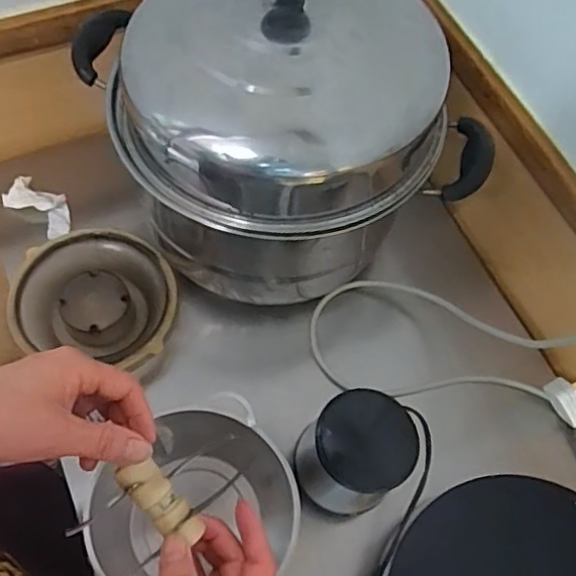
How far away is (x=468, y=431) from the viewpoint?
0.689 metres

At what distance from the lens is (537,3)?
0.805 metres

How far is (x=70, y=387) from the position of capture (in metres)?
0.347

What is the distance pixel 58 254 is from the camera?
2.140ft

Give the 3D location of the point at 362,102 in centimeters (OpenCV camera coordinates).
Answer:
(5.7, -14.2, 46.8)

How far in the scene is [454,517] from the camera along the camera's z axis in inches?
21.63

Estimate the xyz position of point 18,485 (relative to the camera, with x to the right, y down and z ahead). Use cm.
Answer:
(-30.8, 22.6, 66.6)

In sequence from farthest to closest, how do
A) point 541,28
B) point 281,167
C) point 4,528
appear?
point 541,28 > point 4,528 > point 281,167

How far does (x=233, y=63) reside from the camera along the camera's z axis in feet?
1.545

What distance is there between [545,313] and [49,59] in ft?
2.053

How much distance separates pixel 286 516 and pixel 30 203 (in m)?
0.468

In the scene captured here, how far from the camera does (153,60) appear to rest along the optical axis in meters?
0.495

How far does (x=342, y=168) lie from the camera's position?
18.74 inches

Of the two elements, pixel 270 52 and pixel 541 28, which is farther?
pixel 541 28

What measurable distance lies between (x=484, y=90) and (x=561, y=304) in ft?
0.835

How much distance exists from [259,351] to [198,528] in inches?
16.73

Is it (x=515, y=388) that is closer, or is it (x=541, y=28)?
(x=515, y=388)

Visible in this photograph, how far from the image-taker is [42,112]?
707mm

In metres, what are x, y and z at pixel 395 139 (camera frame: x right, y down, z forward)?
(0.085, -0.117, 0.482)

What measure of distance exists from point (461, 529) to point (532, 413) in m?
0.185

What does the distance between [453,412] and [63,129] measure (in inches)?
22.99

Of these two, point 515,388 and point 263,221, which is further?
point 515,388

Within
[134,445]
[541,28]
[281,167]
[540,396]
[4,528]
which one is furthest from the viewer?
[541,28]
